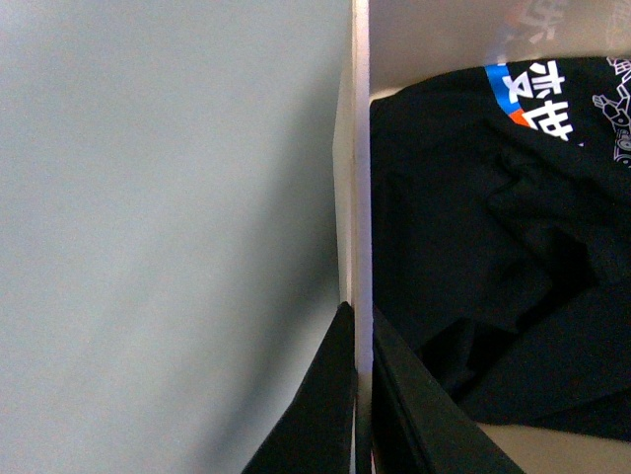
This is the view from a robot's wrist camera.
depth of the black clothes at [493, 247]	10.7 inches
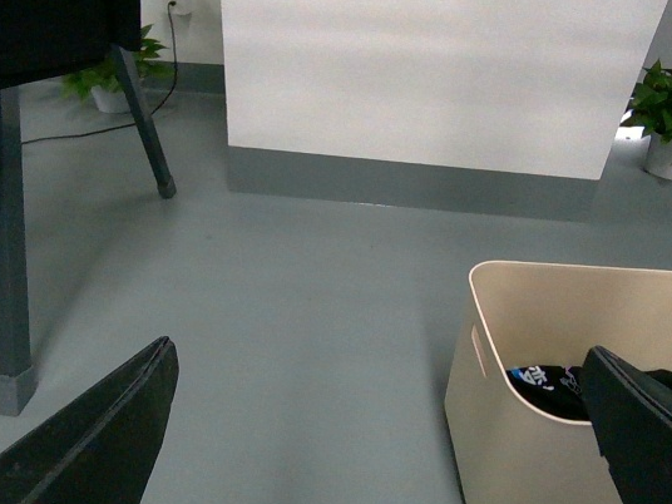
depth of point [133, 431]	3.1 inches
